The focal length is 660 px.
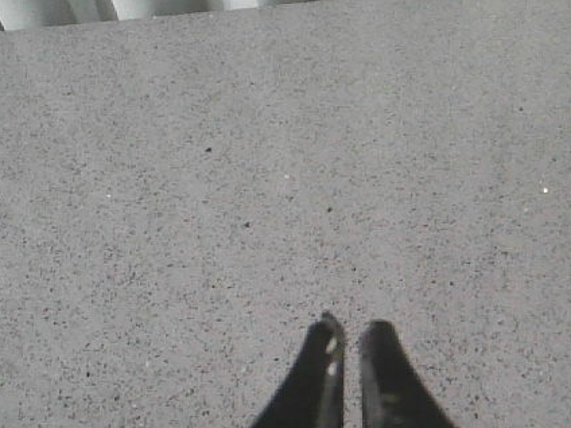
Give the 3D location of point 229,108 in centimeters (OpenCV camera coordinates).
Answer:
(-4.8, -9.1, 57.0)

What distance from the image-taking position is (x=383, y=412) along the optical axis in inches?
3.25

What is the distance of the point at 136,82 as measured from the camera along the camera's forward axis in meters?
0.614

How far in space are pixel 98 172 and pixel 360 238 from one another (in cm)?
22.2

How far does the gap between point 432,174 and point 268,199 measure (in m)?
0.123

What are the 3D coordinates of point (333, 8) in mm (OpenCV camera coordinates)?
(48, -205, 651)

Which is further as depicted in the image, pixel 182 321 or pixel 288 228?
pixel 288 228

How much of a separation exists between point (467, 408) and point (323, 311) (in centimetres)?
10.5

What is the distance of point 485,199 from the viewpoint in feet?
1.492

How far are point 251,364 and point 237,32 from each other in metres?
0.363

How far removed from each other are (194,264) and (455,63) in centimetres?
28.7

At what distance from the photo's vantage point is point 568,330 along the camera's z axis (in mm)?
378

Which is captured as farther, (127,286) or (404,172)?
(404,172)

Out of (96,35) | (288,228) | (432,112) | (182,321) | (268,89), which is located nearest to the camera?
(182,321)

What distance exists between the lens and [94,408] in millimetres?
398

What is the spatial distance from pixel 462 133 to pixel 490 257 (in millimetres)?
122

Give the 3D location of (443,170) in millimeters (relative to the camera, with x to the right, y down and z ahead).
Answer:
(118, -32, 481)

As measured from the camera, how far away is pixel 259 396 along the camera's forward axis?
385 mm

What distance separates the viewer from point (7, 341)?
440 mm

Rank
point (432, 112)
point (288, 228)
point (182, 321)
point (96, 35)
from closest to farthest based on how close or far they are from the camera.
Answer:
1. point (182, 321)
2. point (288, 228)
3. point (432, 112)
4. point (96, 35)

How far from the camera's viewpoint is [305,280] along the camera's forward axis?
1.426ft

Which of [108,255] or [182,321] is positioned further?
[108,255]

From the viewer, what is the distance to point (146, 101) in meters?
0.593
